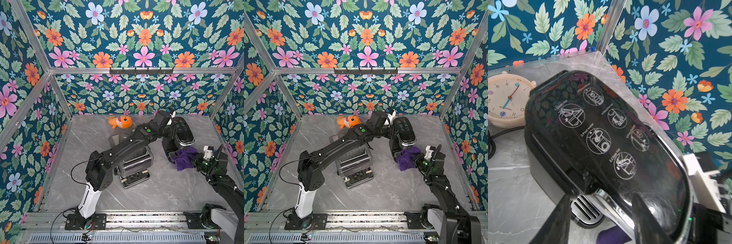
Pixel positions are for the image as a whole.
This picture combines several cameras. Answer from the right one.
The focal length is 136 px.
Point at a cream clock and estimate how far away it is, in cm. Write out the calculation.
Location: (503, 100)
Edges: (494, 125), (510, 73)
Size in pixels = √((510 − 494)² + (125 − 73)²) = 54 px
Real size ≈ 12.9 cm
Distance from the camera = focal length × real size / size in pixels = 136 × 12.9 / 54 = 32.5 cm
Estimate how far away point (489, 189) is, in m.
0.262
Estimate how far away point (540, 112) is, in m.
0.123
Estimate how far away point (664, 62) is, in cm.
46.3
